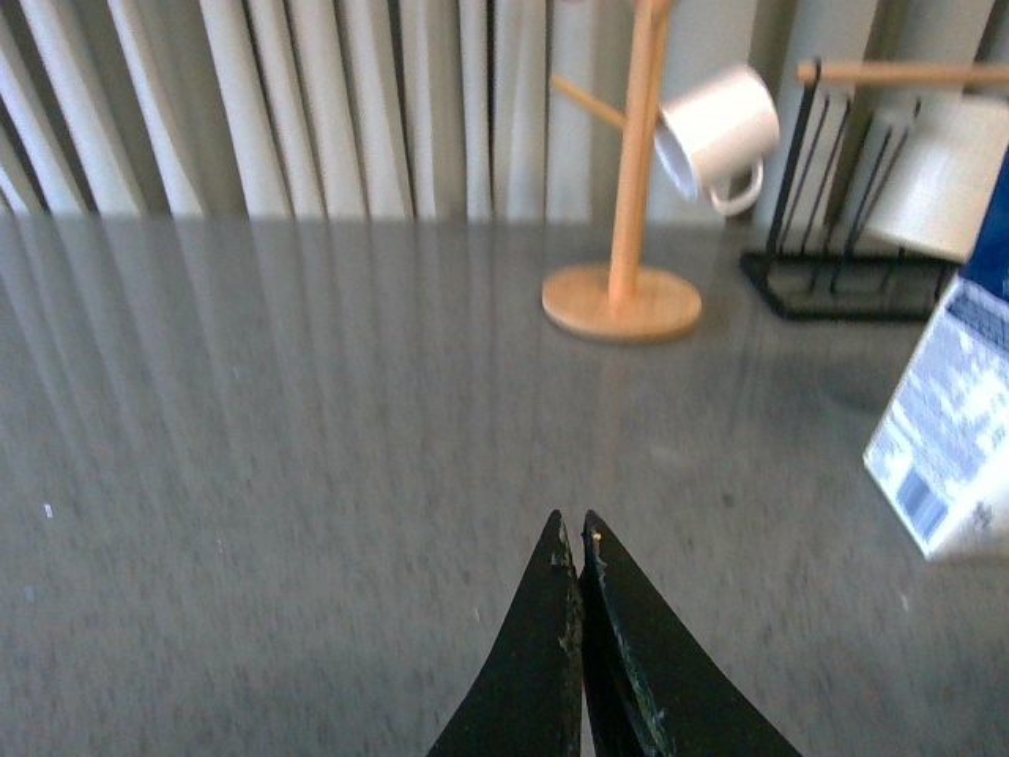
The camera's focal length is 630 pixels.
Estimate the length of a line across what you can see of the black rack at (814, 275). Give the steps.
Real size ≈ 14.4 cm
Edge pixels: (828, 318), (899, 127)
Size in pixels = √((899 − 828)² + (318 − 127)²) = 204 px
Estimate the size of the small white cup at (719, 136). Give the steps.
Real size ≈ 9.2 cm
Edge pixels: (694, 90), (754, 199)
Size in pixels = √((754 − 694)² + (199 − 90)²) = 124 px
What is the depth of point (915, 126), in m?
0.44
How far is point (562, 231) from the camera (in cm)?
69.6
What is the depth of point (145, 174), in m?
0.70
